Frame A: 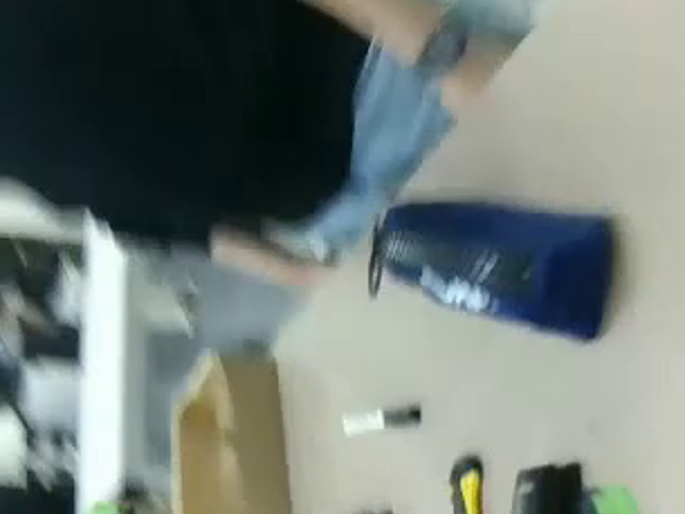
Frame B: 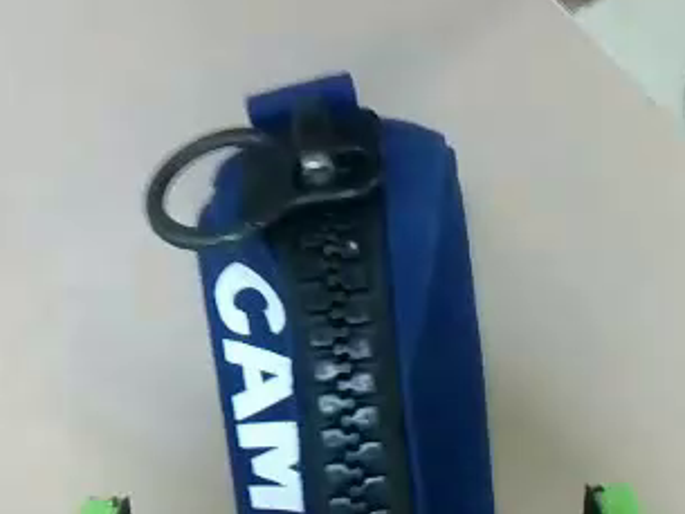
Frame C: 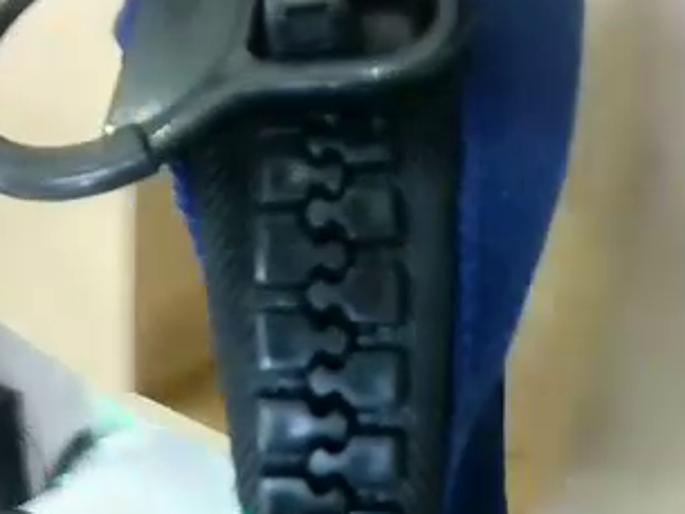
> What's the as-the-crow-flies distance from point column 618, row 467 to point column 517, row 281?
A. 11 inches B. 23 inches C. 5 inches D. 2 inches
A
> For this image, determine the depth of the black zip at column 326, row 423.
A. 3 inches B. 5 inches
A
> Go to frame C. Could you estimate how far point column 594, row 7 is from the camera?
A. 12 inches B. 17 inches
A
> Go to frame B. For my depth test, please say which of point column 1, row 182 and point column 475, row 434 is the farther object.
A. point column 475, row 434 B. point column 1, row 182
B
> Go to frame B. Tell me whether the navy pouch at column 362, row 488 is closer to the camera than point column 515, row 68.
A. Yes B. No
A
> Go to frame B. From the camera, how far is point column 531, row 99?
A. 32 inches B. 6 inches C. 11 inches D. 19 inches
C
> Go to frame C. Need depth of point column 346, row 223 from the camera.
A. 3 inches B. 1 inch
A
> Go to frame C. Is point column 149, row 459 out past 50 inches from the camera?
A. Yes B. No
B
